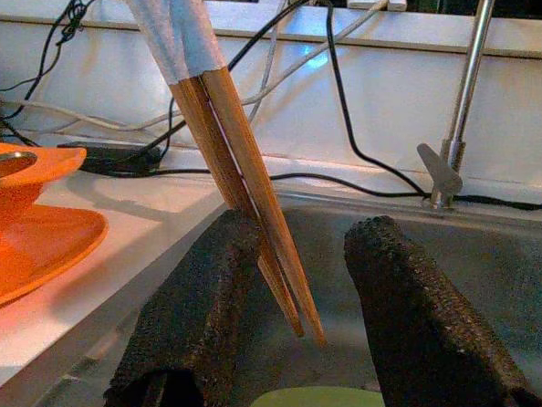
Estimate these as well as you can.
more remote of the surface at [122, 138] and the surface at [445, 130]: The surface at [122, 138].
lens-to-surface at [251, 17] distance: 47.8 cm.
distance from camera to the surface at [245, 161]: 9.7 cm.
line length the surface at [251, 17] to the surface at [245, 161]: 44.7 cm.
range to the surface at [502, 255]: 43.0 cm.
